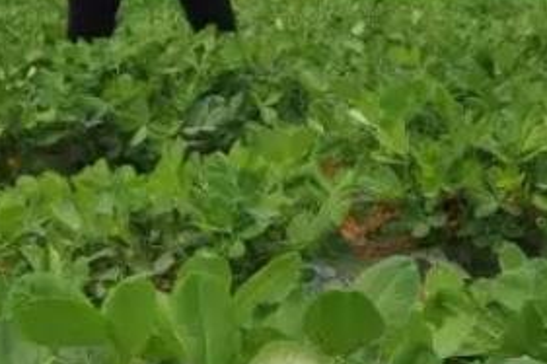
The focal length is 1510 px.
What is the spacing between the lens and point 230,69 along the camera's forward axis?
12.8 ft

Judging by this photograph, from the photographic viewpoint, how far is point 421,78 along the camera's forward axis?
3.37m

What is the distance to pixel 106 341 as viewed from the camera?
1.07 m

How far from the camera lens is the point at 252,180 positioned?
7.30 feet

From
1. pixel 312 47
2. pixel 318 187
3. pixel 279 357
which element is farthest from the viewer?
pixel 312 47

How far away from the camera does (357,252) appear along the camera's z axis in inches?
108

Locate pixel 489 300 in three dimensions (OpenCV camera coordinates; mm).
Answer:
(196, 108, 1367)

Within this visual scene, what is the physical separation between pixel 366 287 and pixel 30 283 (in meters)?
0.28

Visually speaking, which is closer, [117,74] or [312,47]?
[117,74]

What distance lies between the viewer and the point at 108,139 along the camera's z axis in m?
3.51

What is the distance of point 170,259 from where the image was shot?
2087 mm

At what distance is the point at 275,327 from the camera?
1.15m

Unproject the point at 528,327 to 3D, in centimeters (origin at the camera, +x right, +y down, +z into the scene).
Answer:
(21, 12, 122)

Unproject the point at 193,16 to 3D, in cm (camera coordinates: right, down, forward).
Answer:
(-25, -53, 480)

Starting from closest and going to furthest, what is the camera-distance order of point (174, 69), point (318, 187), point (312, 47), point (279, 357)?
point (279, 357) < point (318, 187) < point (174, 69) < point (312, 47)

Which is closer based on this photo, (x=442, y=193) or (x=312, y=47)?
(x=442, y=193)

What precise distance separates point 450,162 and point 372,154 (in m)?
0.14

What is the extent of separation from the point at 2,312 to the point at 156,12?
8091 mm

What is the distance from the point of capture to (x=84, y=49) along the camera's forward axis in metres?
4.00

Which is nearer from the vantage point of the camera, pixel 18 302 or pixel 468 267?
pixel 18 302

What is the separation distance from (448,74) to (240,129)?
0.55m

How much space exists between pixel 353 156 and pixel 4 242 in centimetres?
109

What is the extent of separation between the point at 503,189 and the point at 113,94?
118 centimetres
